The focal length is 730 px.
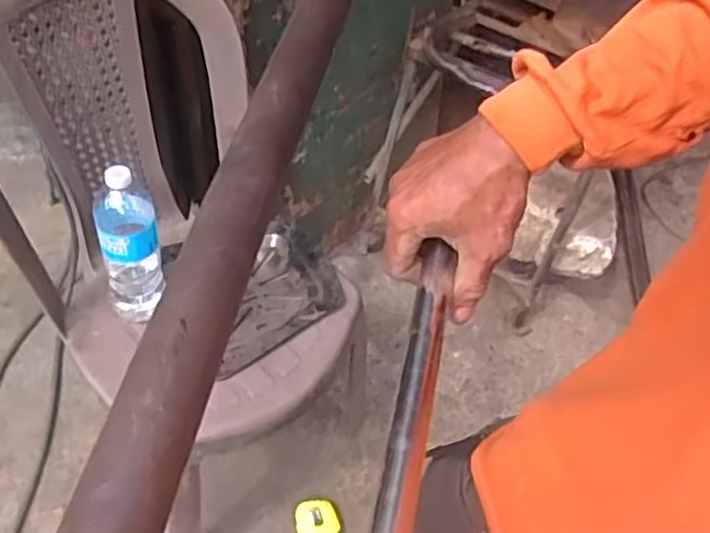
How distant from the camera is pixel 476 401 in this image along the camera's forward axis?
1519mm

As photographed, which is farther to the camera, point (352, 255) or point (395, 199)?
point (352, 255)

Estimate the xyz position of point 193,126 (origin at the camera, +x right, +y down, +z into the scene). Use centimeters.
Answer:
(-32.4, -27.8, 145.0)

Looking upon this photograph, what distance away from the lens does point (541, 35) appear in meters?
1.386

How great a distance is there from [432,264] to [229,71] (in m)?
0.727

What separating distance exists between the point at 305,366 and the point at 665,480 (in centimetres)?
74.3

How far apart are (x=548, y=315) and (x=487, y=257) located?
1.263m

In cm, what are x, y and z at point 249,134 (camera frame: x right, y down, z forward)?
(-7.6, -9.4, 52.2)

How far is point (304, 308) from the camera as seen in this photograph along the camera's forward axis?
1.056 metres

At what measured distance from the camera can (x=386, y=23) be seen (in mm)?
1498

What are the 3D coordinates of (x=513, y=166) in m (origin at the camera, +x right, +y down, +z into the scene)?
(0.092, -0.058, 0.437)

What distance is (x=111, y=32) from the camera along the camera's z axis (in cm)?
95.9

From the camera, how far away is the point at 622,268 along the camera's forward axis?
1748 mm

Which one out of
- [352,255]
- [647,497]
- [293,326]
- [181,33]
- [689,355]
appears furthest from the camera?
[352,255]

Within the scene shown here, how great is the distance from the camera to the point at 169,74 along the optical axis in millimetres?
1305

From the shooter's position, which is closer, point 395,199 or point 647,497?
point 647,497

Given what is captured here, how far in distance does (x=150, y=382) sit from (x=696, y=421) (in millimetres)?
250

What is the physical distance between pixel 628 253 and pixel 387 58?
73.3 cm

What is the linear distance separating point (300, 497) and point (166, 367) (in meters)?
1.019

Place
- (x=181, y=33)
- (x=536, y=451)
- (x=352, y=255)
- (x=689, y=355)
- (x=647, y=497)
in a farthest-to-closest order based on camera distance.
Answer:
(x=352, y=255) > (x=181, y=33) > (x=536, y=451) > (x=647, y=497) > (x=689, y=355)

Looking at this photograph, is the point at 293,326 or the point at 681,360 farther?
the point at 293,326

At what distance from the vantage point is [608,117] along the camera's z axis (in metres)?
0.431

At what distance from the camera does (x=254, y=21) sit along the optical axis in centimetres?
121.6
